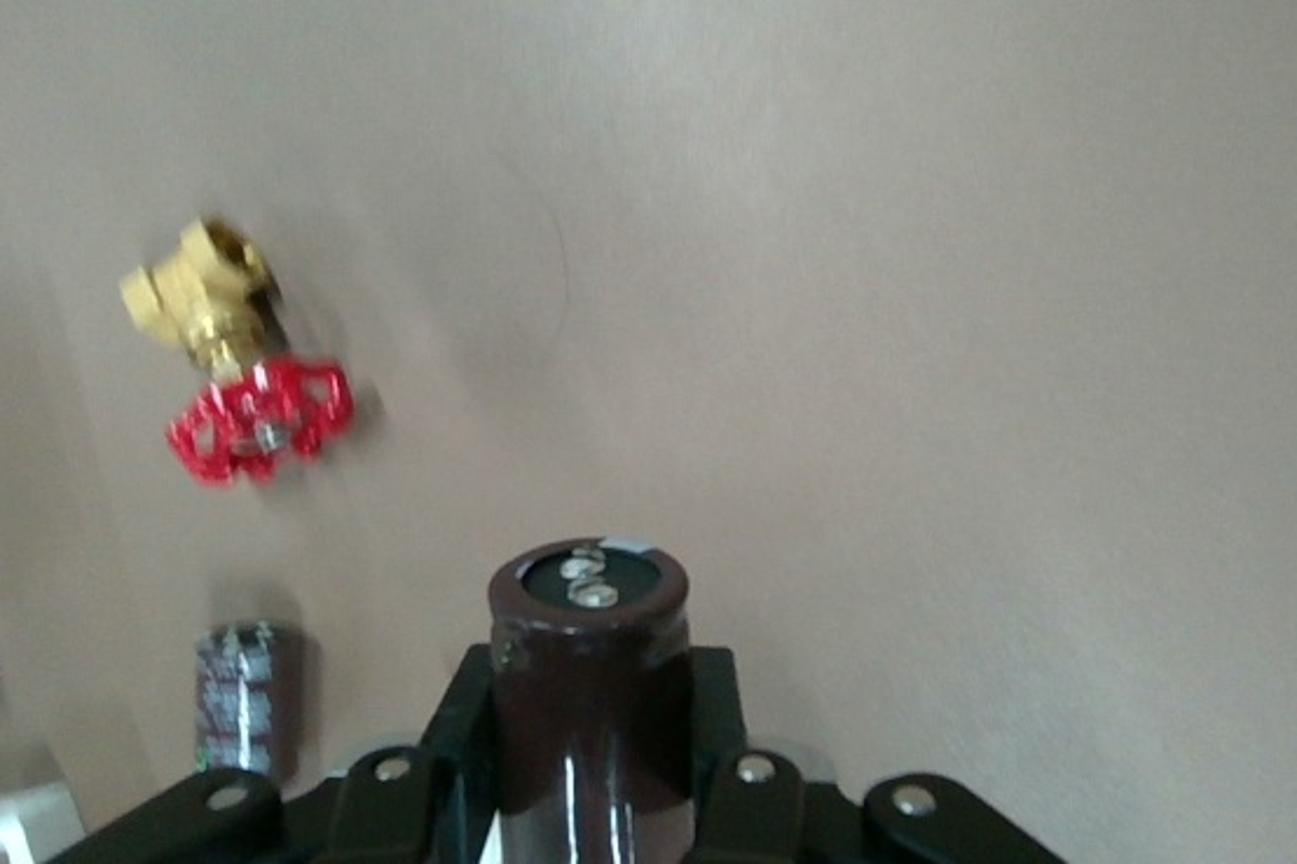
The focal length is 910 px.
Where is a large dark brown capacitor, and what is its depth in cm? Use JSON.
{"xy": [591, 659], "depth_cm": 12.8}
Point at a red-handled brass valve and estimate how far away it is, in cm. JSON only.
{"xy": [263, 410], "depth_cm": 24.3}
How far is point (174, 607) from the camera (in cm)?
29.7
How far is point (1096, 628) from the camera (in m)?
0.261
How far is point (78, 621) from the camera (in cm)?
30.2
